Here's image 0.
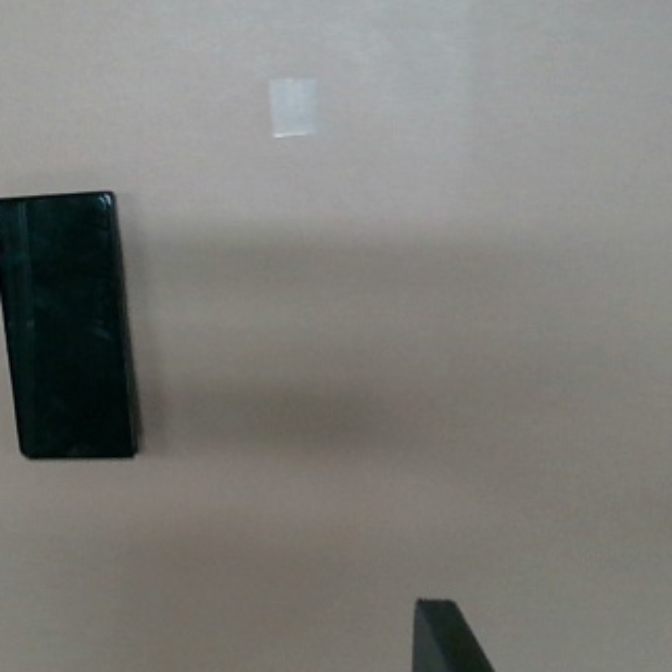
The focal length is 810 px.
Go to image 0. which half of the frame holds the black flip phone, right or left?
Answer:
Left.
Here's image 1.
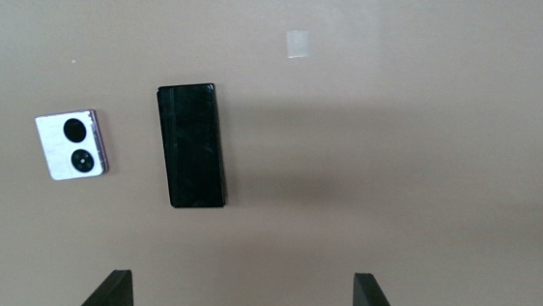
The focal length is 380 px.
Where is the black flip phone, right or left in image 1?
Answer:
Left.
